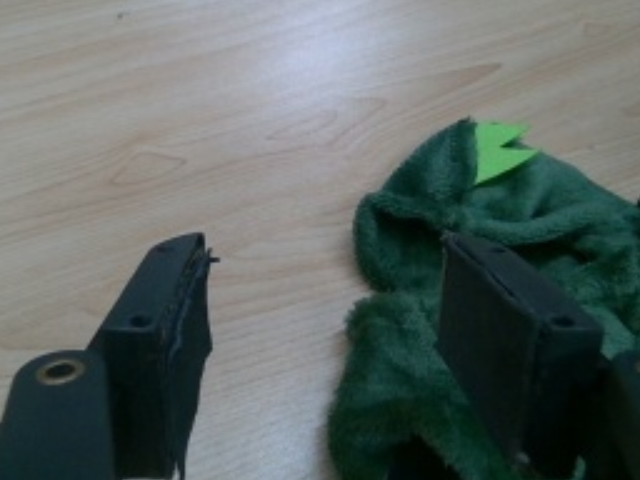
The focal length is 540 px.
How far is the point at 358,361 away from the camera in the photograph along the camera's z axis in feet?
0.541

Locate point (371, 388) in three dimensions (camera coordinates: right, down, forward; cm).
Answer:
(1.4, 4.3, 15.7)

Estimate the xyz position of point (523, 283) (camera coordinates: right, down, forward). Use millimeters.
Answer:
(31, 7, 86)

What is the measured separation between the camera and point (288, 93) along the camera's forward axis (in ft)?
0.826

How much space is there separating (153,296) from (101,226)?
0.133 metres

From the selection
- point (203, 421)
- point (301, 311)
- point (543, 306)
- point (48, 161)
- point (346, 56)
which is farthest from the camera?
point (346, 56)

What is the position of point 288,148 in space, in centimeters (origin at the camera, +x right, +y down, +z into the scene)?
(-1.4, -3.9, 23.2)

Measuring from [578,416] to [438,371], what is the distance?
3.26 inches

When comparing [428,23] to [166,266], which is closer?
[166,266]

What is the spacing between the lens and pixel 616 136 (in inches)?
10.49

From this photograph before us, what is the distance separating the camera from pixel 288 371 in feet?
0.575

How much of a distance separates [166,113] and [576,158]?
0.602 feet

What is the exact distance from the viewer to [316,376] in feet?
0.577

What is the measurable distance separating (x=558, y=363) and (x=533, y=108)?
0.222 metres

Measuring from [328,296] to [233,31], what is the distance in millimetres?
157

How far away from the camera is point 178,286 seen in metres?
0.081

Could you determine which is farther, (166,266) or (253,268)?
(253,268)

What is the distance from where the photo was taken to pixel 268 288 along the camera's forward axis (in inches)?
7.54

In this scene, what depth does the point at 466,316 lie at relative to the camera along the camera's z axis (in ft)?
0.313

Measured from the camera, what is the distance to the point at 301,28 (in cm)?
28.2

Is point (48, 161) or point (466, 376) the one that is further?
point (48, 161)

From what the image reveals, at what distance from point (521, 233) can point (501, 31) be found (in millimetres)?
162

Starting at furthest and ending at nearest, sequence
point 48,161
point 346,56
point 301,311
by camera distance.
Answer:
point 346,56 → point 48,161 → point 301,311
